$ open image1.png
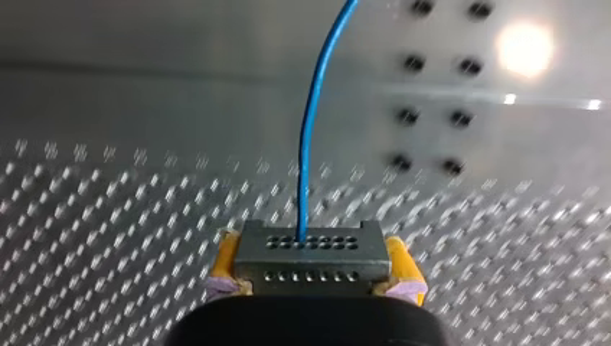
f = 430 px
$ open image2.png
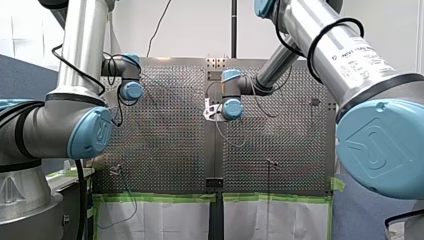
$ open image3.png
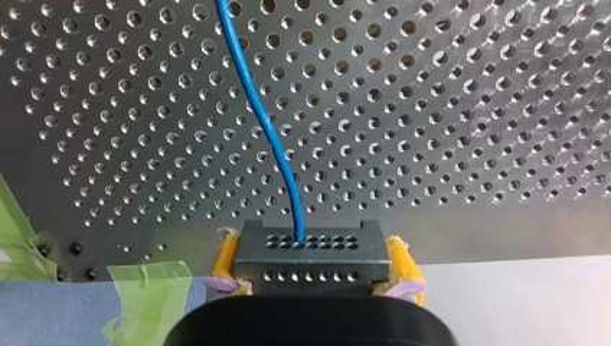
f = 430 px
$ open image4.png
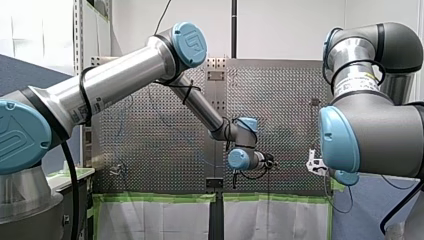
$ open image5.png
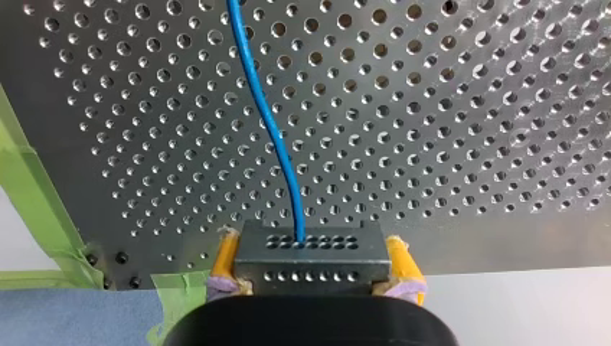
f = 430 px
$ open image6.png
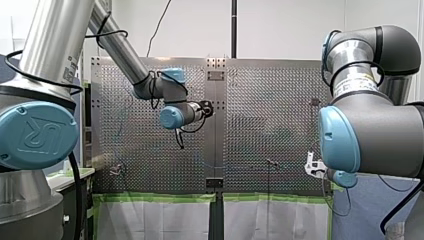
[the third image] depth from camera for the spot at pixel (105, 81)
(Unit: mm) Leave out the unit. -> 280
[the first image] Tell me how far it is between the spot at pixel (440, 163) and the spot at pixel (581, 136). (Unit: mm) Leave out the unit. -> 79
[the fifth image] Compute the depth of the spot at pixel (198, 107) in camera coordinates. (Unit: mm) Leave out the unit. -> 295
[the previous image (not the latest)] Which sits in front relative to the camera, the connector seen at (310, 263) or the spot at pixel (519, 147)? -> connector seen at (310, 263)
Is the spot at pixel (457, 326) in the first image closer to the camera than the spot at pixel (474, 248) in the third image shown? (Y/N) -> Y
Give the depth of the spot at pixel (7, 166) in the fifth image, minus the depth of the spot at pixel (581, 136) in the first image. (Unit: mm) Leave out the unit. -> 84
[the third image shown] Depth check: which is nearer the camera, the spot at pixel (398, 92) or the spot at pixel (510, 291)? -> spot at pixel (398, 92)
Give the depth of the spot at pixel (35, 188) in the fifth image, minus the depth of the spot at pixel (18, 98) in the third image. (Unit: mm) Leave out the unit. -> 56
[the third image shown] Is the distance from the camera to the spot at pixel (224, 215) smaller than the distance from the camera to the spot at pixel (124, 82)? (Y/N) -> N
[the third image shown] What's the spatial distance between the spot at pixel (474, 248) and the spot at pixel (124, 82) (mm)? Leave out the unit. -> 290
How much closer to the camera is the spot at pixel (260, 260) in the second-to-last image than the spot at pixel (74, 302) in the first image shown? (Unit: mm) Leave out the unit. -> 216
